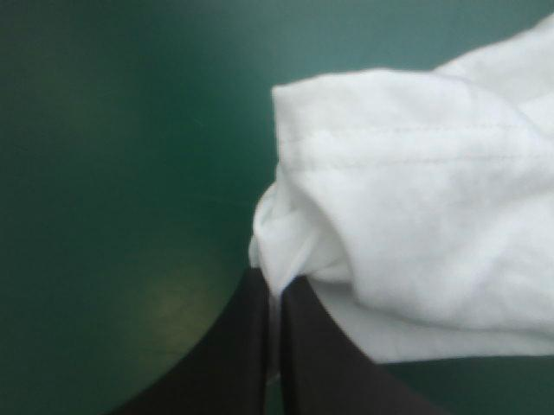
The distance between the lens and the spot at pixel (x=65, y=323) is 20 centimetres.
The spot at pixel (x=441, y=398) is at a depth of 17 centimetres.
The spot at pixel (x=85, y=175) is farther from the camera than the spot at pixel (x=408, y=60) by 3 centimetres.
distance from the spot at pixel (x=85, y=175) to the spot at pixel (x=112, y=41) is roughly 6 centimetres
In camera coordinates, the spot at pixel (x=121, y=287) has a depth of 19 centimetres.
The spot at pixel (x=121, y=287) and the spot at pixel (x=262, y=309) are 12 centimetres apart.
